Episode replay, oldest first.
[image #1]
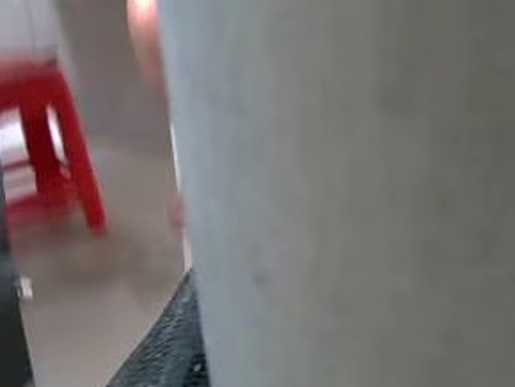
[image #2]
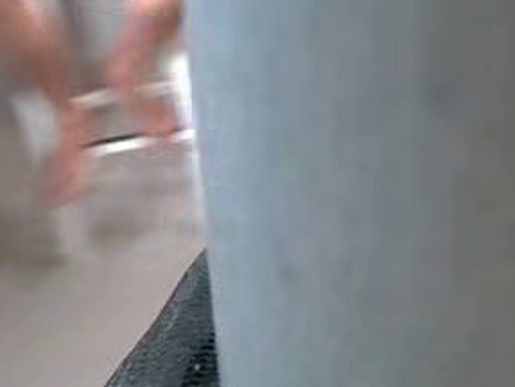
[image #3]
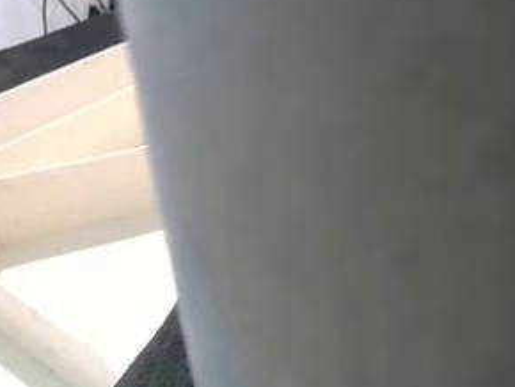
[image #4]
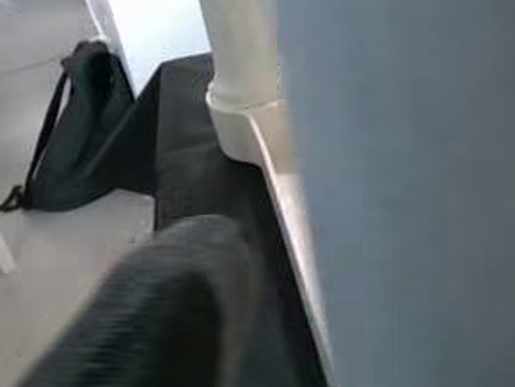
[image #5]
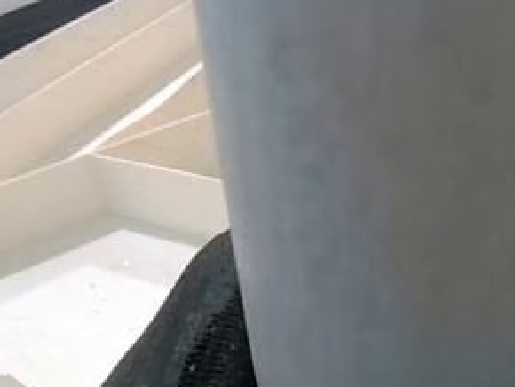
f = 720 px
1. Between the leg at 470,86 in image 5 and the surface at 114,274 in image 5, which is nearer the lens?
the leg at 470,86 in image 5
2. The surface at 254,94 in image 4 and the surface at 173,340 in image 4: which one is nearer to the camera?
the surface at 173,340 in image 4
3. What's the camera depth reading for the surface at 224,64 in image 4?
388 mm
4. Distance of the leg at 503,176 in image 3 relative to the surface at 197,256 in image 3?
27 mm
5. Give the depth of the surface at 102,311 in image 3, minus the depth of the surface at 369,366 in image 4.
214 mm
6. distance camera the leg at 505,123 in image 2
45 mm
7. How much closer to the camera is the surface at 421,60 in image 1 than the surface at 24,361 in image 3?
211 mm
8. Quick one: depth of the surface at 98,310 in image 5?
279 mm
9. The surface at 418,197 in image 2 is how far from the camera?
49 mm
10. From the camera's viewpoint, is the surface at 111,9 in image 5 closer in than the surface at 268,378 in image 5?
no
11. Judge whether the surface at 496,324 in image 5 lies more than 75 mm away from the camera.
no
